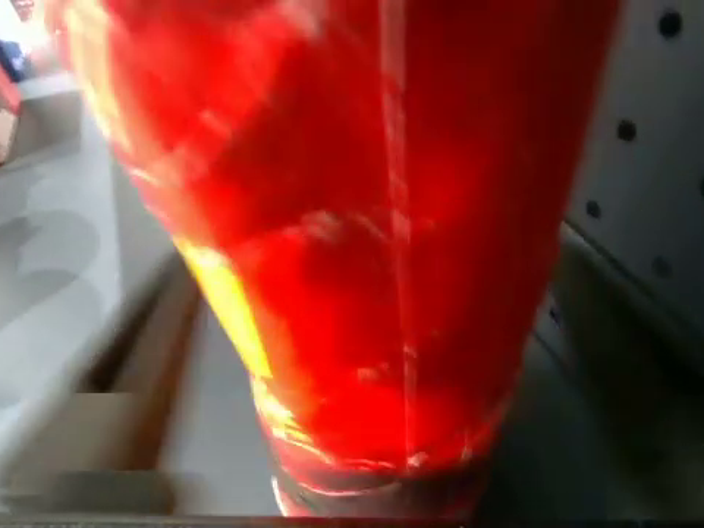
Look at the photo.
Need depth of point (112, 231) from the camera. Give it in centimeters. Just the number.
26.0
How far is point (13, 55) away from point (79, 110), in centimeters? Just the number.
10.8
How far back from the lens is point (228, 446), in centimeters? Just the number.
17.4
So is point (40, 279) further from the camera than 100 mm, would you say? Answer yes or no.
Yes
